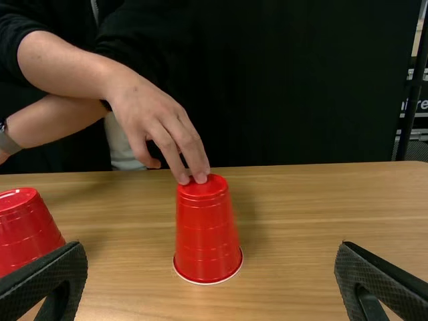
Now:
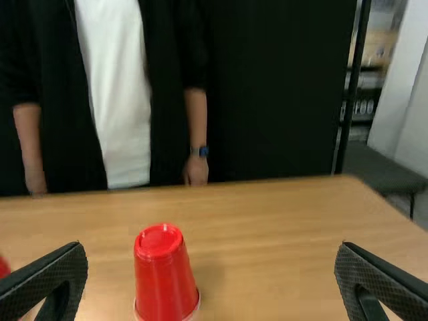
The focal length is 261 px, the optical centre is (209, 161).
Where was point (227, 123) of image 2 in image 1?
[273, 105]
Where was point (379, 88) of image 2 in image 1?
out of view
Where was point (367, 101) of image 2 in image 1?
out of view
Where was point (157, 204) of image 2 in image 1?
hidden
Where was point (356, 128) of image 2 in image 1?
[416, 128]
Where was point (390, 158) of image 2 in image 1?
out of view
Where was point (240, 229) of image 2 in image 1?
[288, 201]
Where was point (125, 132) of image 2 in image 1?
hidden
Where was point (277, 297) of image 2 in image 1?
hidden
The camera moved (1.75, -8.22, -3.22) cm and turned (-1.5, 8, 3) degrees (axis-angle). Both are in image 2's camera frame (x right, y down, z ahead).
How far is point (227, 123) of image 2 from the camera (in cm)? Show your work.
Match in image 1: (273, 105)
Lens distortion: small
Without the rotation = (273, 105) rotated by (1.5, -8, -3) degrees = (233, 97)
Disparity in y = 97 − 123 = -26 px
Pixels from centre = 97 − 161 = -64 px
Depth = (focal length × move down − pixels from centre × move ahead) / disparity = (261 × (-8.22) − (-64) × (-3.22)) / (-26) = (-2145.42 − 206.08) / (-26) = -2351.5 / (-26) = 90.4 cm
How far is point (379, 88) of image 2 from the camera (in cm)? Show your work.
Match in image 1: out of view, so can't triangulate
Depth by eye ≈ 160.4 cm
